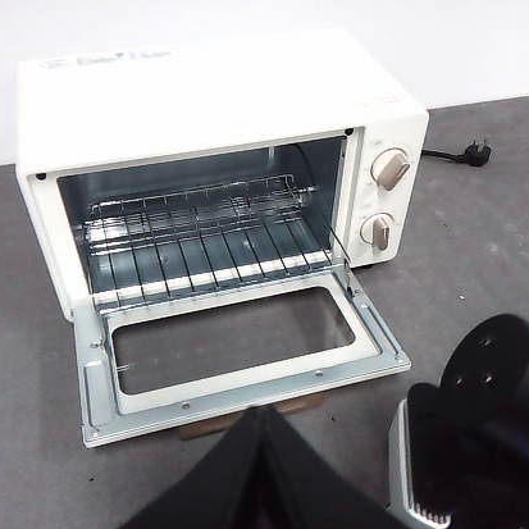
Input: Check whether the oven measures more than 0.5 meters from side to side.
Output: no
